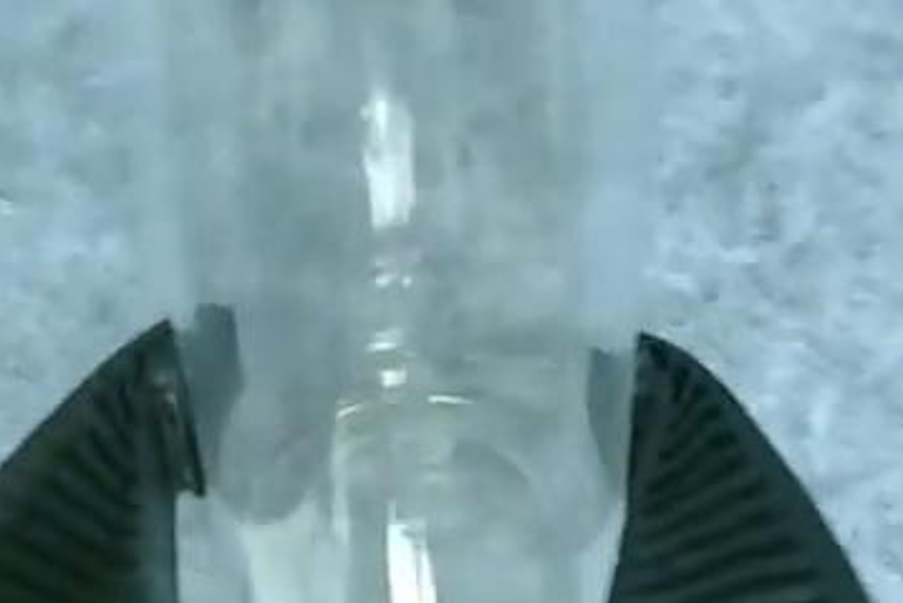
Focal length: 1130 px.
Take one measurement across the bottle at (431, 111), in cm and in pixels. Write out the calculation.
Actual size: about 5.3 cm
Edges: (162, 149), (646, 81)
Size in pixels = sqrt((646 - 162)^2 + (149 - 81)^2) = 489 px
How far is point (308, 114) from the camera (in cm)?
12.2
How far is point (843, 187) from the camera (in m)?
0.119
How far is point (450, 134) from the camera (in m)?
0.122
